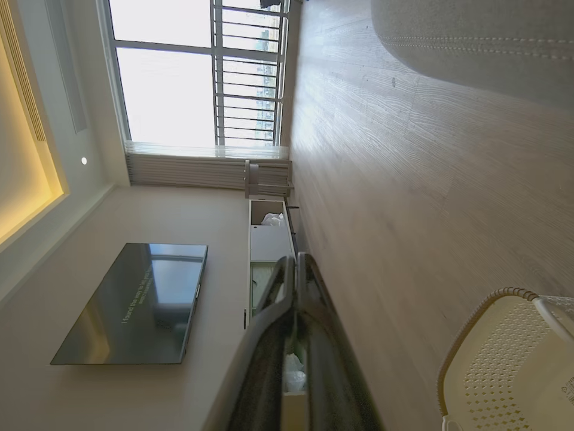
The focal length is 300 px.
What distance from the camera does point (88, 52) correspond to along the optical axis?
284.9 cm

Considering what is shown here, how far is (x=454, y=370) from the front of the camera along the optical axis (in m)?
0.466

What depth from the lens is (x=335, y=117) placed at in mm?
1708

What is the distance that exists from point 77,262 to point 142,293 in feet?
2.755

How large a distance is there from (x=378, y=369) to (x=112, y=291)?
1.877m

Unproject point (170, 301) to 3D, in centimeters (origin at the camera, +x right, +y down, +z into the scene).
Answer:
(-80.6, 60.1, 206.0)

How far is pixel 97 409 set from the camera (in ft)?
4.998

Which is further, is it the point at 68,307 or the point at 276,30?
the point at 276,30

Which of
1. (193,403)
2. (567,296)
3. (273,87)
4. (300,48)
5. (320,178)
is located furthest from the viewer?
(273,87)

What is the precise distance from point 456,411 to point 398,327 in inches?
19.98

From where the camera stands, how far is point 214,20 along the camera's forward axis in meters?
3.099

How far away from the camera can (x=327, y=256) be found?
6.120 ft

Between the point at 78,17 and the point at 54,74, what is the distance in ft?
1.999

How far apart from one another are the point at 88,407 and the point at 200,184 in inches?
101.42

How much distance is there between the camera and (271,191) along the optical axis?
3412 millimetres

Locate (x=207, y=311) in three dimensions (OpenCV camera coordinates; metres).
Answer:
(-0.557, 0.678, 2.092)

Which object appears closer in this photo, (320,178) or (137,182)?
(320,178)

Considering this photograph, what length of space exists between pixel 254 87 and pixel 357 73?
7.896 ft

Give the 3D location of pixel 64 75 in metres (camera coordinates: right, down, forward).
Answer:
(-2.069, -1.301, 2.723)

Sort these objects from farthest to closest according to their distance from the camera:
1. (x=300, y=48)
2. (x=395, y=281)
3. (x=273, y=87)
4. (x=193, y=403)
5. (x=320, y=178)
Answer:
(x=273, y=87) → (x=300, y=48) → (x=320, y=178) → (x=193, y=403) → (x=395, y=281)

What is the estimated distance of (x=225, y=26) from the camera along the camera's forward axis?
3147mm

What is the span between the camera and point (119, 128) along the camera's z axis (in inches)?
129.89

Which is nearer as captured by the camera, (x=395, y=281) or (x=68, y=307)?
(x=395, y=281)
